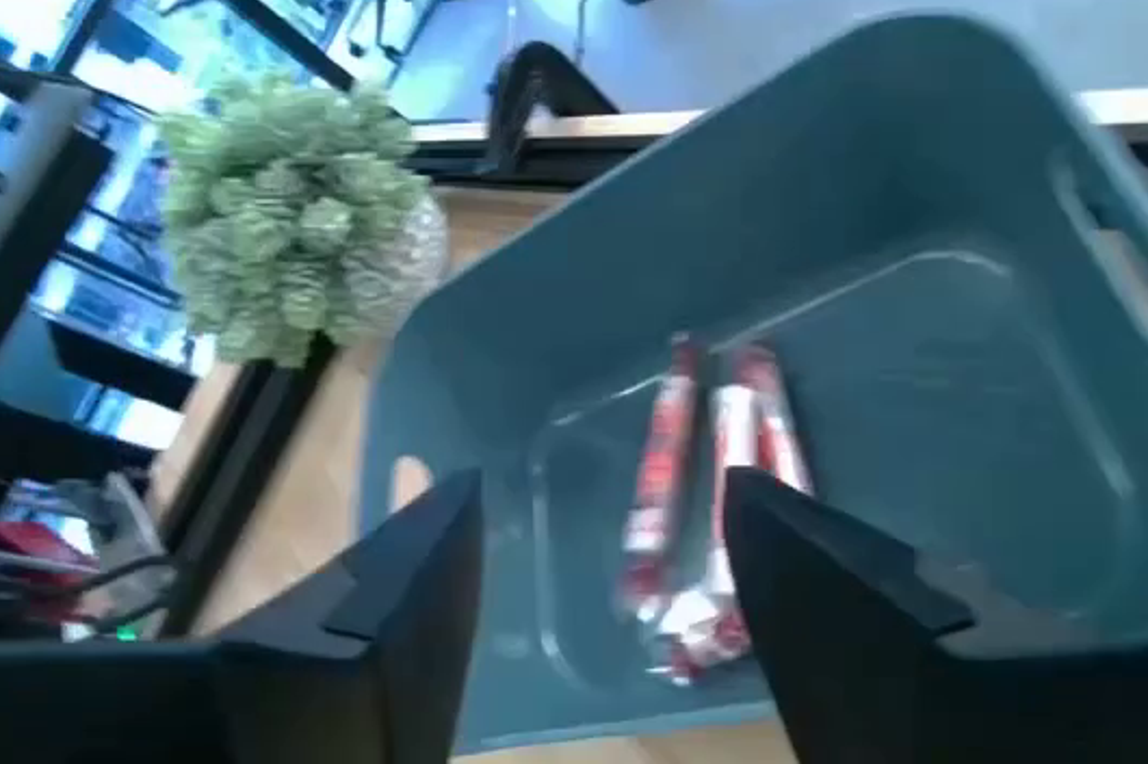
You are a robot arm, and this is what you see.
Prompt: Measured side to side, is the green plant ball larger than 2 in?
Response: Yes

Prompt: If I'm looking through this camera, how far away is the teal bin? Use inches. No need to be exact. Just the number.
Response: 8

